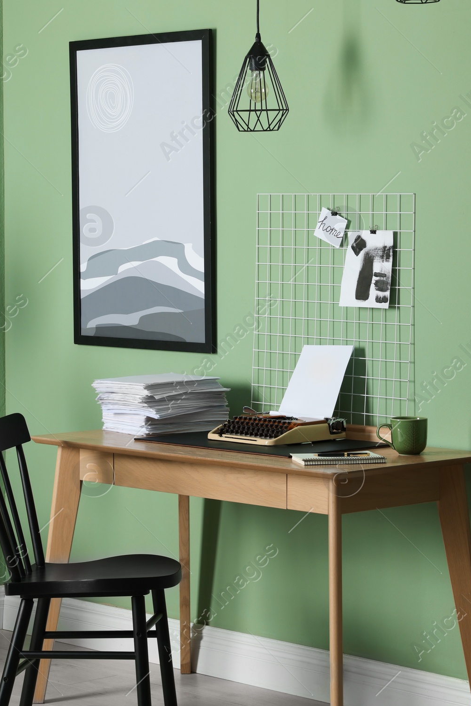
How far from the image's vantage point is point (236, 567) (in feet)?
12.8

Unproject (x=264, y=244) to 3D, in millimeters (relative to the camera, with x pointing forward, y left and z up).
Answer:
(3798, -86, 325)

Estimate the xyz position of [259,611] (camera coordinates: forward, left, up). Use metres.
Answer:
(3.86, -0.07, -0.78)

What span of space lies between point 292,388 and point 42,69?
1588 mm

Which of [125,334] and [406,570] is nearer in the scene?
[406,570]

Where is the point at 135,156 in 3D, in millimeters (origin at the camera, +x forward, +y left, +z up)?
(4109, 325, 635)

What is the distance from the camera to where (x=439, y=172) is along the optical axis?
337 centimetres

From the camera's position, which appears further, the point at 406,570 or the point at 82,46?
the point at 82,46

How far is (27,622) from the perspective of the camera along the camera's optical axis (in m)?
3.20

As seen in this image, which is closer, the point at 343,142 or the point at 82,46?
the point at 343,142

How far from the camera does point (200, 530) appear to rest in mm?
4023

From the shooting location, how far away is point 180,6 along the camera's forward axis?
13.0 feet

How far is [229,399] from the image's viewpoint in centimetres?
391

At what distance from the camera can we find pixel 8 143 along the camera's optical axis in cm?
456

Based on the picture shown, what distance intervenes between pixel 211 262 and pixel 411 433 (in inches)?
39.6

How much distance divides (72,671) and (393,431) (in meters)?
1.40

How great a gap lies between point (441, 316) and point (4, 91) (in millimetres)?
2001

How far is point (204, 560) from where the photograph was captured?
13.1 feet

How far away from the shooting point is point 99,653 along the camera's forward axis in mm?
3094

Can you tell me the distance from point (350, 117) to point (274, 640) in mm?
1561

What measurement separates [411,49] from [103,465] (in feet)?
4.64
